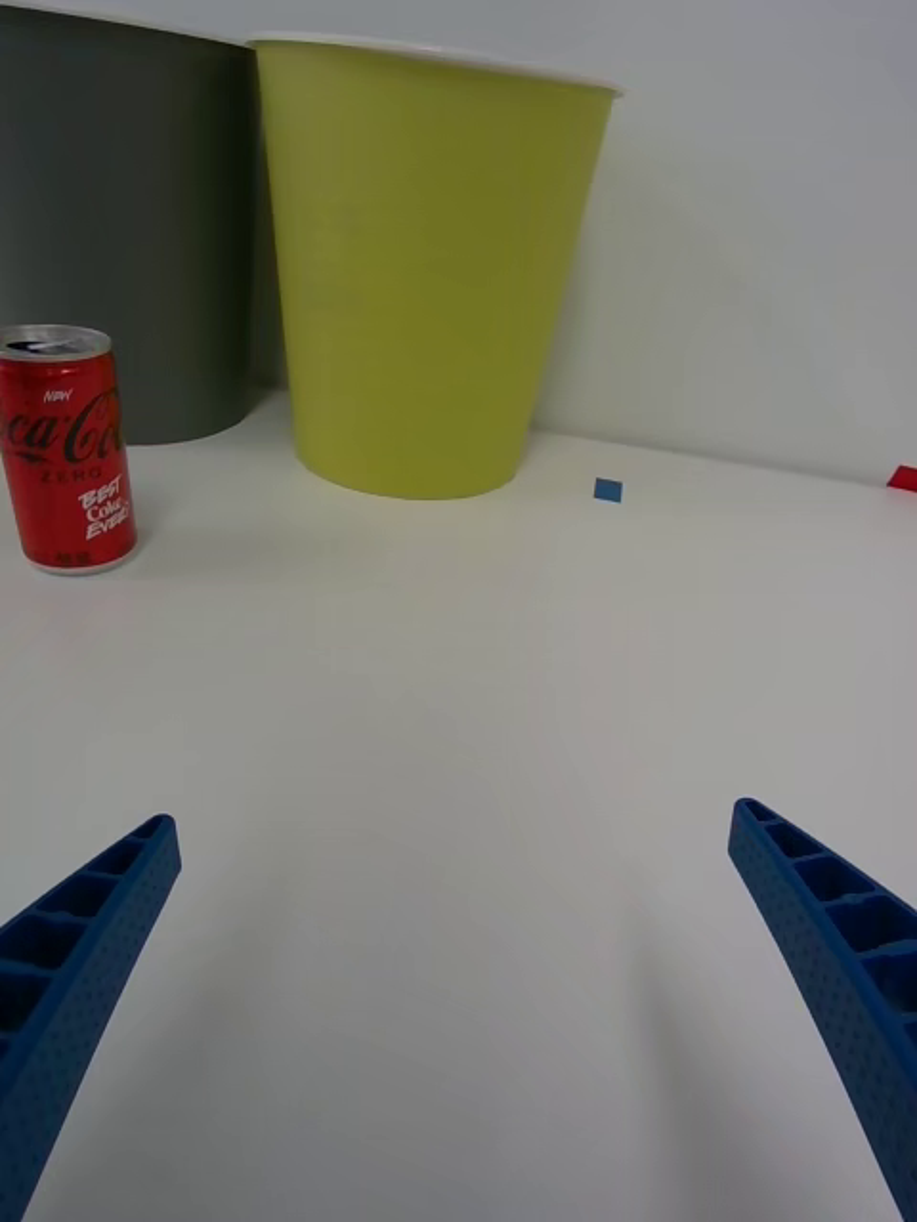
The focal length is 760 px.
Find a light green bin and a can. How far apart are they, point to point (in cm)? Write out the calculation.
Light green bin: pixel (428, 268), depth: about 39.0 cm
Can: pixel (63, 476), depth: about 32.6 cm
Gap across the image: about 19.8 cm
Depth gap = 39.0 - 32.6 = 6.4 cm
Distance = sqrt(gap across the image^2 + depth gap^2) = sqrt(19.8^2 + 6.4^2) = 20.8 cm
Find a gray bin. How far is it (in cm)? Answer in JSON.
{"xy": [123, 230], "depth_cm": 42.0}
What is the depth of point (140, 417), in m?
0.487
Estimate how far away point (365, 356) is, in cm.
42.2
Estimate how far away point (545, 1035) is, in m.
0.195
